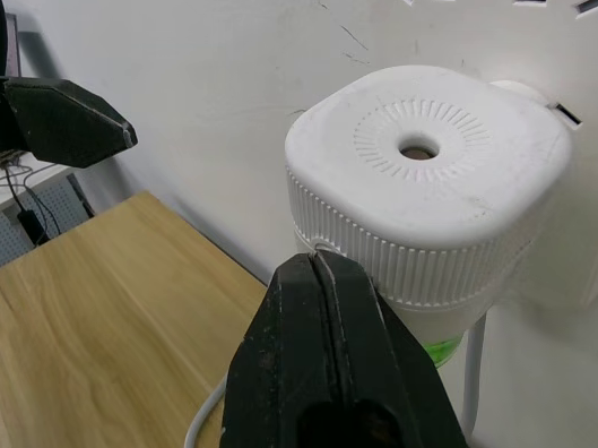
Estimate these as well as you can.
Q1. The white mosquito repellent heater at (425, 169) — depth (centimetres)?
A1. ~9 centimetres

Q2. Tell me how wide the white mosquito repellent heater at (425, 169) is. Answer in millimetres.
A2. ~57 millimetres

